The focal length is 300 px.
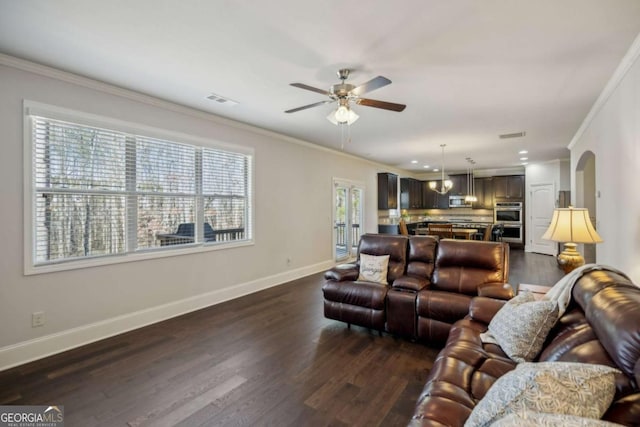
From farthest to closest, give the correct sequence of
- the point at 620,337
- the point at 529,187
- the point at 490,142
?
1. the point at 529,187
2. the point at 490,142
3. the point at 620,337

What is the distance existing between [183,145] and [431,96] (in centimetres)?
326

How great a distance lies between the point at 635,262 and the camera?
8.98 ft

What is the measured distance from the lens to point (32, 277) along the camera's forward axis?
2.83 metres

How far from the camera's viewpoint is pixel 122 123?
3.43m

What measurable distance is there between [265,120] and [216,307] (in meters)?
2.85

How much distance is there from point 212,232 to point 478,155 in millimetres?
6708

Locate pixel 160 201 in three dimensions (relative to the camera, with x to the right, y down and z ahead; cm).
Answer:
(-203, -15, 384)

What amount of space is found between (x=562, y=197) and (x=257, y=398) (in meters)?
8.88

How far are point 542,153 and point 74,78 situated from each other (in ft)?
30.0

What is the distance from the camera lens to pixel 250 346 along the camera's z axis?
307cm

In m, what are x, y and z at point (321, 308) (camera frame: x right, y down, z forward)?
(0.02, 1.33, 4.20)

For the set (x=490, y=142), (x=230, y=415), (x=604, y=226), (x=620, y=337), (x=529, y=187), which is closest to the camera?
(x=620, y=337)

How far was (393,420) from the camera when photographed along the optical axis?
1987mm

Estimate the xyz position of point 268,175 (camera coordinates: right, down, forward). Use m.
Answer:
(-0.91, -0.67, 5.31)

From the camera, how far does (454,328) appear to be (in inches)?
93.4

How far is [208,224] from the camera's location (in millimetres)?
4441

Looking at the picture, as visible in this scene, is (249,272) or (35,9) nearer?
(35,9)

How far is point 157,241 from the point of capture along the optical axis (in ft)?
12.6

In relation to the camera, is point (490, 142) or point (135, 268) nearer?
point (135, 268)

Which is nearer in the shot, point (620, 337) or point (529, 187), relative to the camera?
point (620, 337)

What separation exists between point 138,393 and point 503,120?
5.59m

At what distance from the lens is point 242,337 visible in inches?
129
